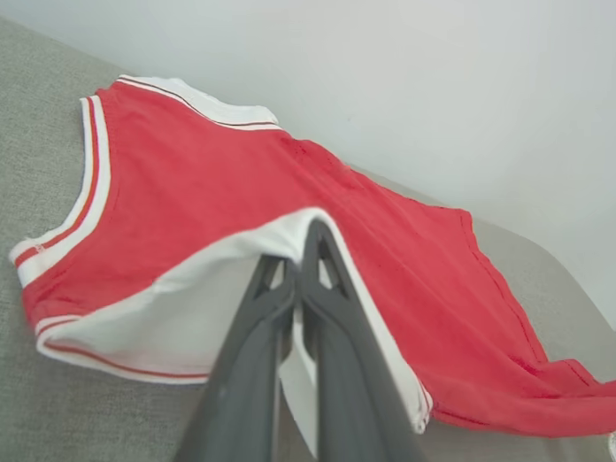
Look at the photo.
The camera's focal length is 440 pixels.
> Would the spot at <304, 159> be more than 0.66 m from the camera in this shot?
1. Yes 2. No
2
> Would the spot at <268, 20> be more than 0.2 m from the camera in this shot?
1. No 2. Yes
2
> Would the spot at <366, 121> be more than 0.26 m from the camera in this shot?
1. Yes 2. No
1
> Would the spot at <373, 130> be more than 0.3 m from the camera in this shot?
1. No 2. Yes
2
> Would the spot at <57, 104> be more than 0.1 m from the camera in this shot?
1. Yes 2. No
1
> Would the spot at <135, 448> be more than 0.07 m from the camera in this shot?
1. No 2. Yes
2
